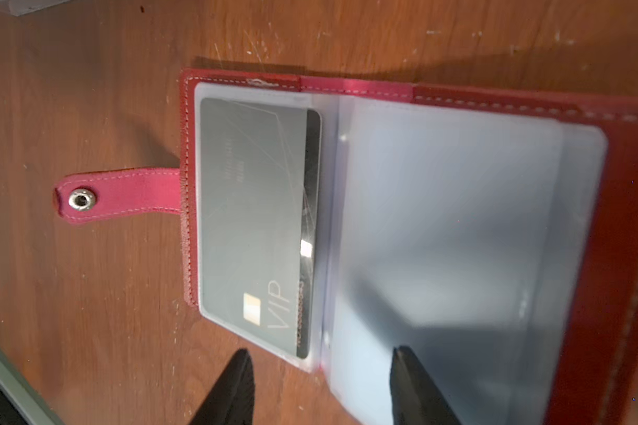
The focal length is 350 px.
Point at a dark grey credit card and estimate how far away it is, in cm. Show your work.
Location: (257, 141)
Endpoints: (247, 336), (261, 104)
Size in the image = √((261 - 247)² + (336 - 104)²) = 232 px
Physical size ≈ 8.8 cm
Depth = focal length × physical size / size in the image = 350 × 8.8 / 232 = 13.3 cm
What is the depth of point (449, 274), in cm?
9.6
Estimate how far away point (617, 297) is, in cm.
8.3
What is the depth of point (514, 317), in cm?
8.8
